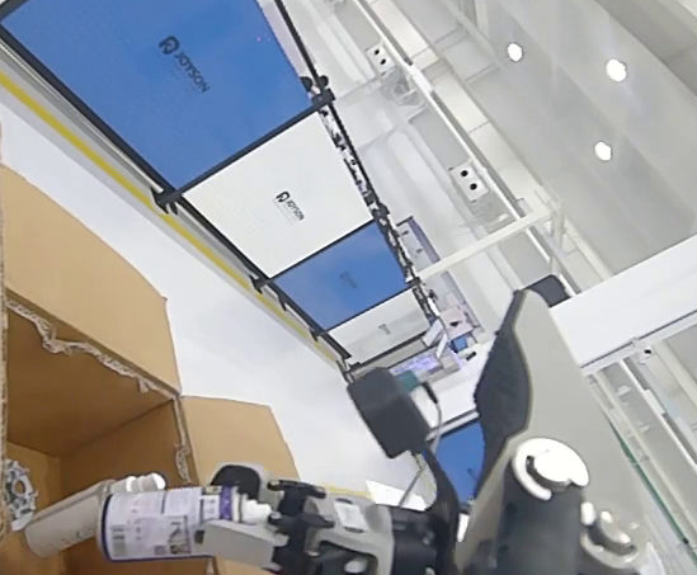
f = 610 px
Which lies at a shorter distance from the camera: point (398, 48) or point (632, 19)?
Point (632, 19).
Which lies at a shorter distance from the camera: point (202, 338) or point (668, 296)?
Point (202, 338).
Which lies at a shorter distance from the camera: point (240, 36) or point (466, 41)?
Point (240, 36).
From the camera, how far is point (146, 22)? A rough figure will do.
8 ft.
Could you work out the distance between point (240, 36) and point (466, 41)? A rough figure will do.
20 ft.
